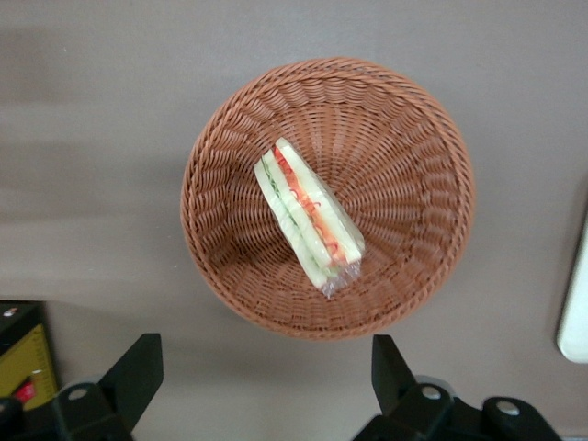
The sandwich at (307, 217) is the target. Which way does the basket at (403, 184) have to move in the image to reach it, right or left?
left

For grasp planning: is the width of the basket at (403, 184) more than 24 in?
no

